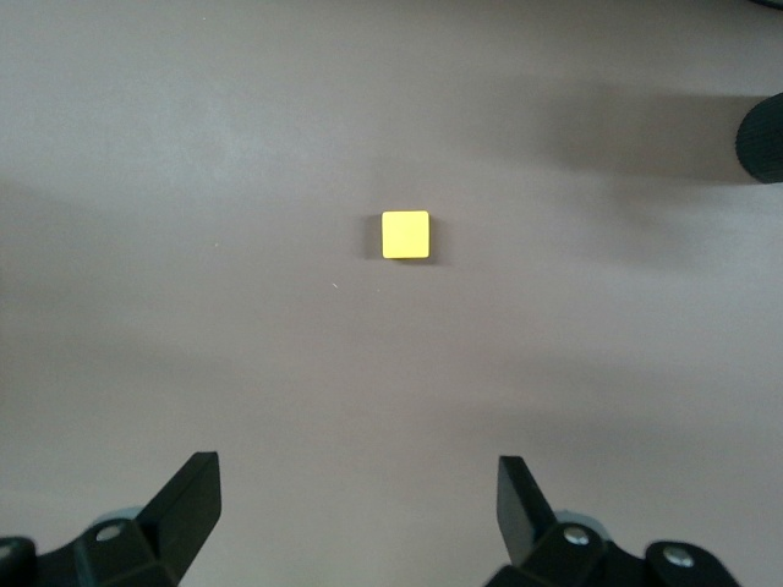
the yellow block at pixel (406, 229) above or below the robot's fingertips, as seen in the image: Above.
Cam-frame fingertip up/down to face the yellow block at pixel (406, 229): Up.
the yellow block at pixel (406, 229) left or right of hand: Right.
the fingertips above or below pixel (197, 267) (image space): Below.
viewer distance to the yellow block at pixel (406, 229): 50.6 centimetres.
